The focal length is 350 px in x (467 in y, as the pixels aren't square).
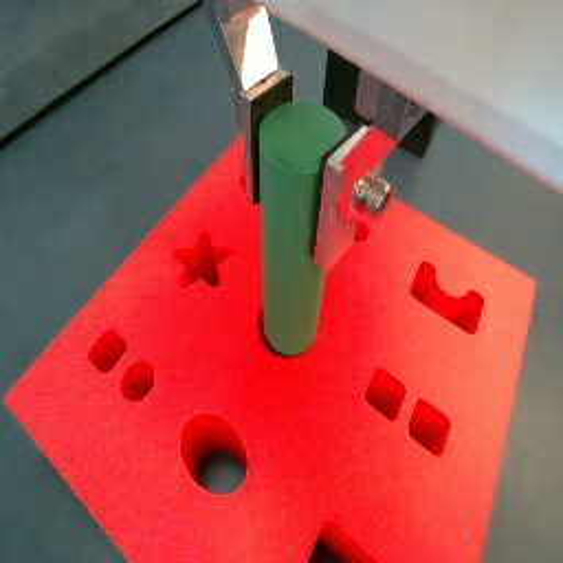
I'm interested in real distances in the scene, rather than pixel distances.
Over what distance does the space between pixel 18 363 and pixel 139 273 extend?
11.1cm

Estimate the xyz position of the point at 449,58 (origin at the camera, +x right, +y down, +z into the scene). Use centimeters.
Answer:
(3.3, -3.2, 6.4)

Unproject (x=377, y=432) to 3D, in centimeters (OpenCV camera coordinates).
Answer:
(5.3, 5.7, 17.6)

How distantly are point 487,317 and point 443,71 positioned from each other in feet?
0.588

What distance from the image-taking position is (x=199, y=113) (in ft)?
1.249

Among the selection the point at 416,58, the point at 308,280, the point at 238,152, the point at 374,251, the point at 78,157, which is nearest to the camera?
the point at 416,58

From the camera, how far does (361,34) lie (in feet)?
0.240

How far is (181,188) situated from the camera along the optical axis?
12.85 inches

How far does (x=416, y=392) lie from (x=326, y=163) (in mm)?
120

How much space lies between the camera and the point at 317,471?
167 mm

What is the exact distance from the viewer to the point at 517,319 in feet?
0.681

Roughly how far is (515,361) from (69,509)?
268 millimetres

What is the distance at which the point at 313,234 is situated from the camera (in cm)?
13.9

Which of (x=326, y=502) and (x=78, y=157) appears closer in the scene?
(x=326, y=502)

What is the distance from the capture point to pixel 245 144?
0.444 ft

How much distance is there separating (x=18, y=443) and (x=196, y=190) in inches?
6.74

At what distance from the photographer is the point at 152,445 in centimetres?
17.2

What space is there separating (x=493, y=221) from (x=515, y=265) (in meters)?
0.039

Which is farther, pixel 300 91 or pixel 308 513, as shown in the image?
pixel 300 91

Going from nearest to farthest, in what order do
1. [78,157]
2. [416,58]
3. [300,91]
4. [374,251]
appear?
[416,58] → [374,251] → [78,157] → [300,91]

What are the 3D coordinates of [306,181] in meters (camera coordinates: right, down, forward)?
(0.011, -0.027, 0.121)

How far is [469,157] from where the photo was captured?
0.354 meters

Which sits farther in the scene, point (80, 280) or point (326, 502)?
point (80, 280)
